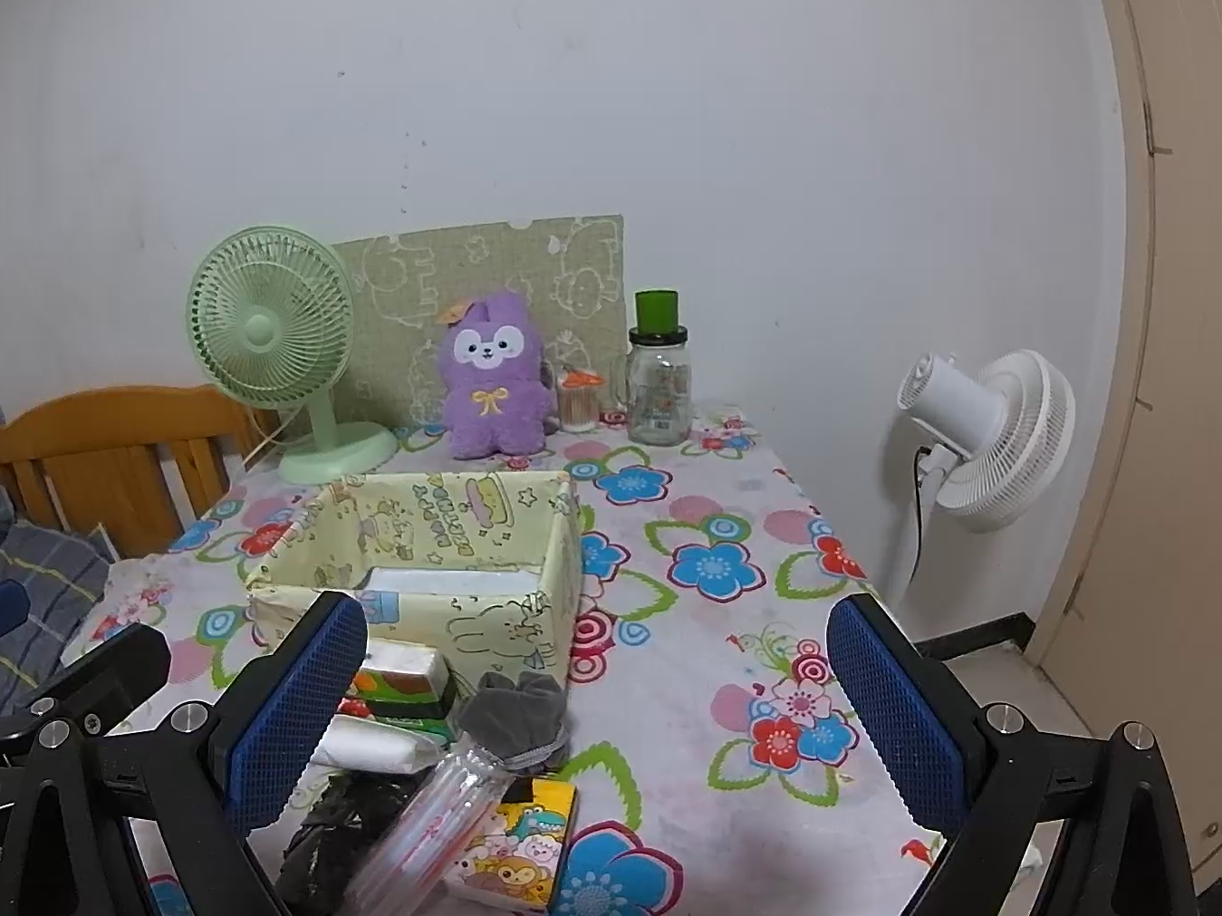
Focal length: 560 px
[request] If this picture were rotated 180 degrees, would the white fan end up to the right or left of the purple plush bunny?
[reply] left
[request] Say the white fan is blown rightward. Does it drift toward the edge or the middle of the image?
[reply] the edge
